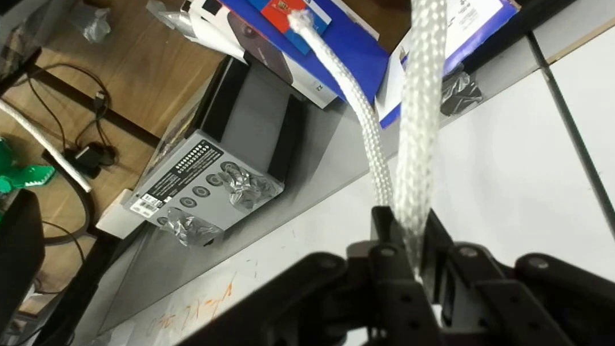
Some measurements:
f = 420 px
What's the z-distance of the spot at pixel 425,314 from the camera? Seen from the camera, the spot at pixel 425,314 lies at a depth of 4 in.
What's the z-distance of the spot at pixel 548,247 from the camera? Seen from the camera, the spot at pixel 548,247 lies at a depth of 11 in.
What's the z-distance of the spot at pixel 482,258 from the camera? Seen from the camera, the spot at pixel 482,258 lies at a depth of 5 in.
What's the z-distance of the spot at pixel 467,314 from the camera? Seen from the camera, the spot at pixel 467,314 lies at a depth of 4 in.
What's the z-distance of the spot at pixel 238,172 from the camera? Seen from the camera, the spot at pixel 238,172 lies at a depth of 22 in.
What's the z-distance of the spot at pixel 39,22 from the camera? Seen from the camera, the spot at pixel 39,22 lies at a depth of 23 in.
